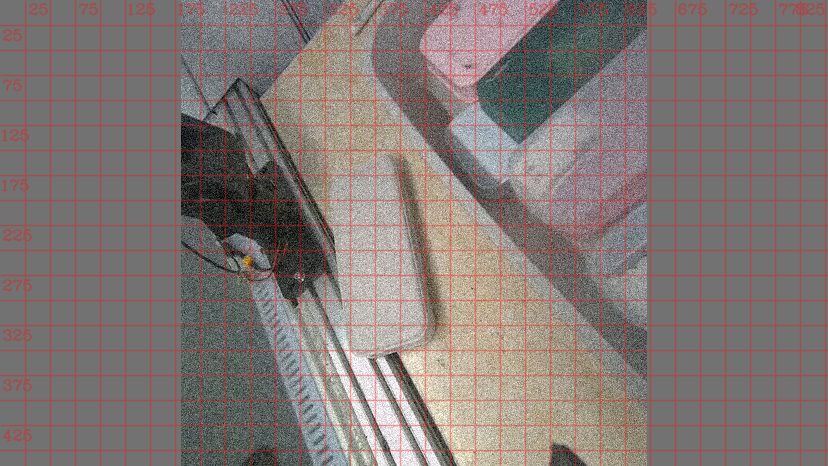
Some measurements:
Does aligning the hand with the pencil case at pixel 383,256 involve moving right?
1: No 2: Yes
1

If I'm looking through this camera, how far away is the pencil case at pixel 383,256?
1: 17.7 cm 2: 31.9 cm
2

